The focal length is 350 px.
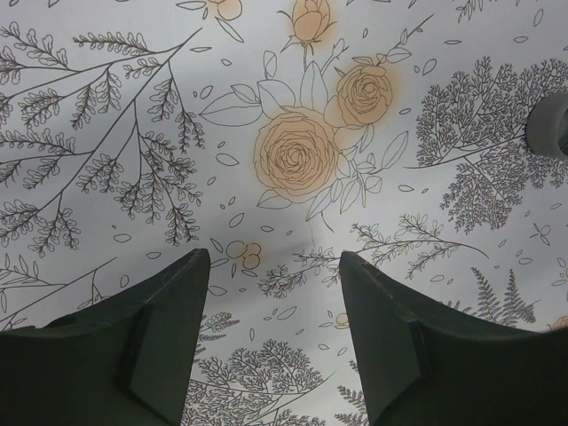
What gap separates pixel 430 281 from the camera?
195mm

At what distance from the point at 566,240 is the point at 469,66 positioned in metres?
0.129

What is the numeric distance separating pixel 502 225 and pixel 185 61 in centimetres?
18.6

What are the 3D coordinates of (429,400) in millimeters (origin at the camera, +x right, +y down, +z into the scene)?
(29, 35, 65)

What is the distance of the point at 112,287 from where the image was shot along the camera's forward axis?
15.6 centimetres

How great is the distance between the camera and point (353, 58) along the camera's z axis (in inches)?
5.90

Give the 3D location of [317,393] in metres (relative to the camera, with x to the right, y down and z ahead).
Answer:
(0.023, 0.103, 0.201)

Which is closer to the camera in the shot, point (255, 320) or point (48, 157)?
point (48, 157)

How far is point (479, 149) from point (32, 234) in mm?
212

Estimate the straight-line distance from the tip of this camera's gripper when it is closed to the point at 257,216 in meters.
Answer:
0.023

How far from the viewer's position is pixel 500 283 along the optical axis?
0.207 m

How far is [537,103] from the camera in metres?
0.176

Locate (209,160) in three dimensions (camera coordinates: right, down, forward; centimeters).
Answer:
(-2.9, -2.4, 14.9)

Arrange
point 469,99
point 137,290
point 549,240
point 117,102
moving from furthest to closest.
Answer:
point 549,240
point 469,99
point 117,102
point 137,290

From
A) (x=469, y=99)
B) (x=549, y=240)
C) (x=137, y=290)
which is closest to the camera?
(x=137, y=290)

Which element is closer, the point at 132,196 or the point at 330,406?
the point at 132,196

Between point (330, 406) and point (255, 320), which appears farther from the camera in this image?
point (330, 406)

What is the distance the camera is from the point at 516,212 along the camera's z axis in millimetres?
194

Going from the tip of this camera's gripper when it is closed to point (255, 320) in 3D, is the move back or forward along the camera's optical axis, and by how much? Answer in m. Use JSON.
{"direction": "forward", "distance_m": 0.028}

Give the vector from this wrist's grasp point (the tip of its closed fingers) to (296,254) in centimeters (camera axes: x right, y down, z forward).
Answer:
(1.1, 0.1, 2.2)

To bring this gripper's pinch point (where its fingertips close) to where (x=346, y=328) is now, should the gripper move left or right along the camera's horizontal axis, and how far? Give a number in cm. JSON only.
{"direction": "right", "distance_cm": 4.0}

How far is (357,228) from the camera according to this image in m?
0.175

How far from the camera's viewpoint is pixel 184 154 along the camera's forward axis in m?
0.146

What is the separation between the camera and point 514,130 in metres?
0.178

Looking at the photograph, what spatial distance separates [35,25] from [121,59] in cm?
2.9

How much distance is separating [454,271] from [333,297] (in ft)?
0.241

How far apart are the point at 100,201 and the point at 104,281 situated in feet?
0.121
